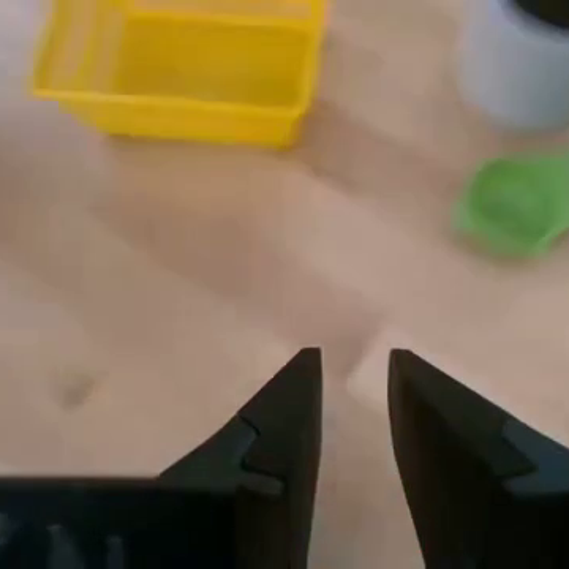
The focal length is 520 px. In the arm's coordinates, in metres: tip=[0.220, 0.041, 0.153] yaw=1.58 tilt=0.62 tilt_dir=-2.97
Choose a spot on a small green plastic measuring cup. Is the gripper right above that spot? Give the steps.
Small green plastic measuring cup: at (535, 195)
Where the gripper would land: (368, 398)
Error right in the image ≈ 0.094 m
Error up in the image ≈ 0.108 m
Image right, in the arm's axes = (cos(yaw), sin(yaw)) = (cos(1.58), sin(1.58)) = (-0.009, 1.000)
Image up, in the arm's axes = (-sin(yaw), cos(yaw)) = (-1.000, -0.009)
Move = error right × image right + error up × image up = 0.094 × (-0.009, 1.000) + 0.108 × (-1.000, -0.009) = (-0.109, 0.093) m
Goal = tip + move = (0.220, 0.041) + (-0.109, 0.093) = (0.111, 0.134) m
Length of the move = √((-0.109)² + 0.093²) = 0.143 m
Lined up (within 0.02 m)? 0.143 ≥ 0.02, so no
